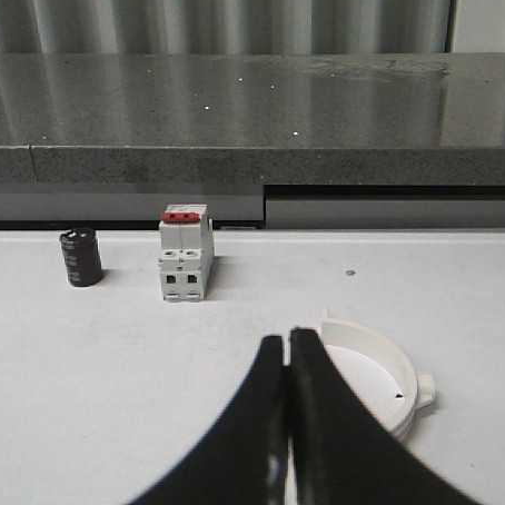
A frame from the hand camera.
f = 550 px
- the black cylinder len: 5 cm
- the black cylinder range from camera: 48 cm
